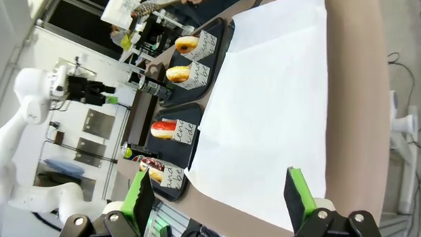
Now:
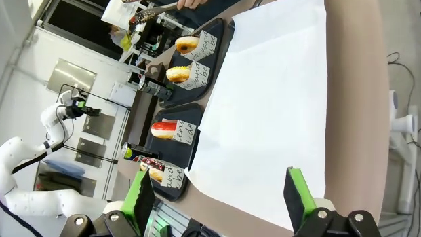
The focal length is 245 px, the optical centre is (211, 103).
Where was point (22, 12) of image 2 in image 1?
[22, 12]
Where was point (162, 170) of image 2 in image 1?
[162, 170]
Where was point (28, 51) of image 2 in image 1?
[27, 51]
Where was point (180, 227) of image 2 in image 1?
[180, 228]
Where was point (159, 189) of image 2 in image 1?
[159, 189]
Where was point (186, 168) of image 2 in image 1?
[186, 168]
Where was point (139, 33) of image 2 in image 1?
[140, 33]
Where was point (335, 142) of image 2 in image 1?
[335, 143]
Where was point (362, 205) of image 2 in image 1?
[362, 205]
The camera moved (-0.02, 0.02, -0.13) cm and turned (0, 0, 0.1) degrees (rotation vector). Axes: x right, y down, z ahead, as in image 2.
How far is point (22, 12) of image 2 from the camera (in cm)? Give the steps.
Same point in image 1: (22, 12)
Lens distortion: too large to triangulate
Depth ≈ 265.4 cm
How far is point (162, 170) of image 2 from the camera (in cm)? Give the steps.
Same point in image 1: (162, 170)
Lens distortion: small
Corrected for the turn = (162, 170) rotated by (0, 0, -0.1) degrees = (162, 170)
Shift in x = 162 − 162 = 0 px, too small to triangulate
Depth ≈ 57.1 cm
